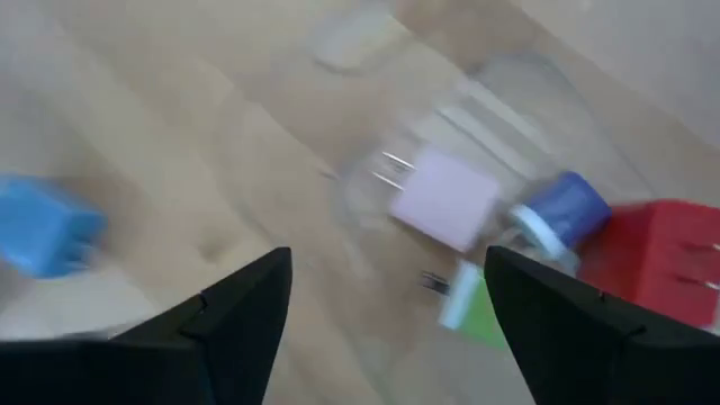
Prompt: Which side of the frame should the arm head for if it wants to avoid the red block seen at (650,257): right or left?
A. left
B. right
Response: A

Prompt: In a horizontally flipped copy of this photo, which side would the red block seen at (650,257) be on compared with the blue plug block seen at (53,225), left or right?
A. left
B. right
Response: A

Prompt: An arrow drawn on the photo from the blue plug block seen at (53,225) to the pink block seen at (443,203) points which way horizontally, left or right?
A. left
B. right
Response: B

